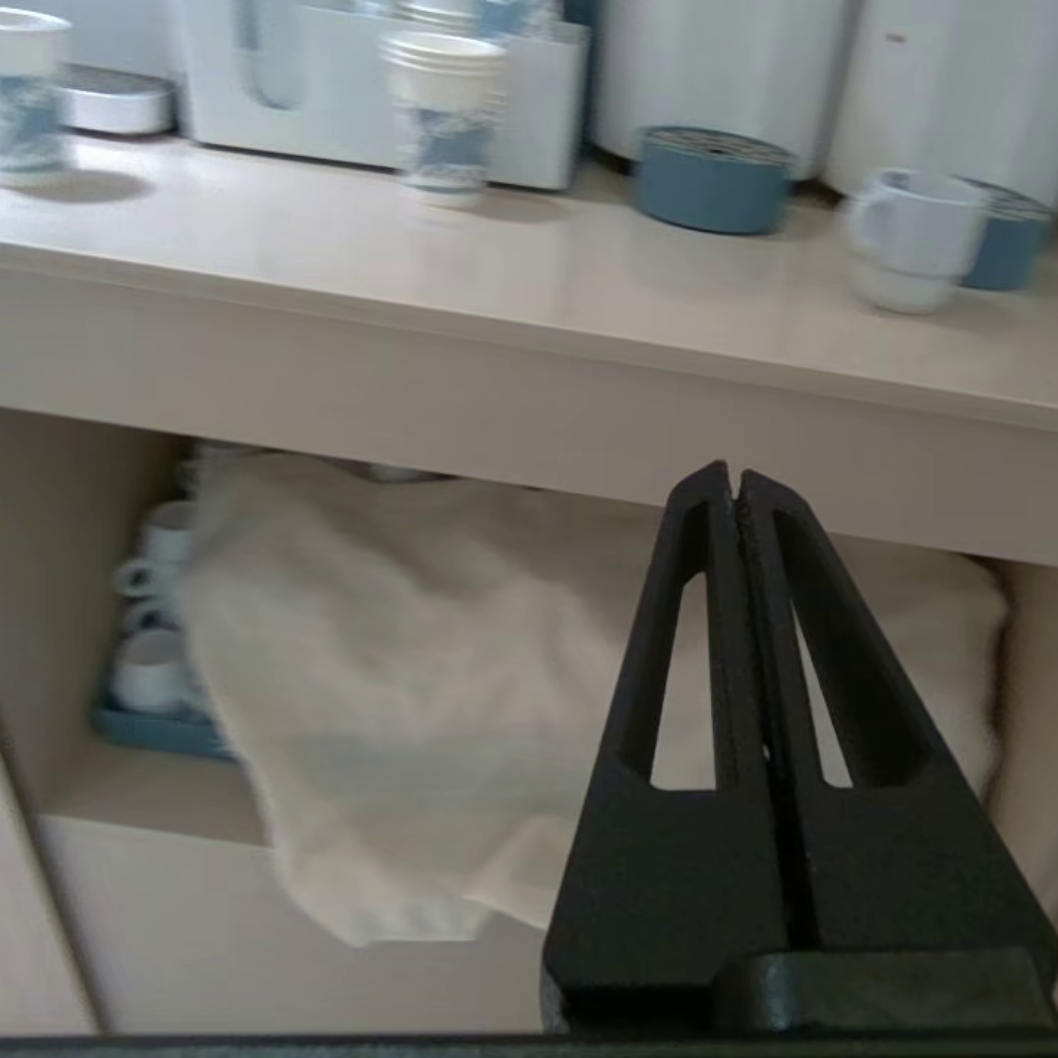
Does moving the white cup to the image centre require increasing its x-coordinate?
No
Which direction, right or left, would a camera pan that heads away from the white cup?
Left
